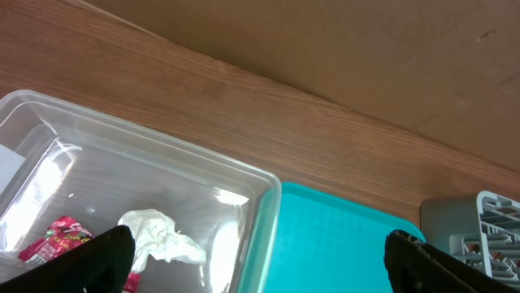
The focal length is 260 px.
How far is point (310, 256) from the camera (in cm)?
40.2
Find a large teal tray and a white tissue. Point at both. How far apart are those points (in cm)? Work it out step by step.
Large teal tray: at (333, 232), depth ≈ 42.6 cm
White tissue: at (168, 245), depth ≈ 31.9 cm
Difference across the image ≈ 23.0 cm
Depth difference = 42.6 − 31.9 = 10.7 cm
Total distance = √(difference across the image² + depth difference²) = √(23.0² + 10.7²) = 25.4 cm
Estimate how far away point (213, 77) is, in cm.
47.8
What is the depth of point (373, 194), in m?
0.48
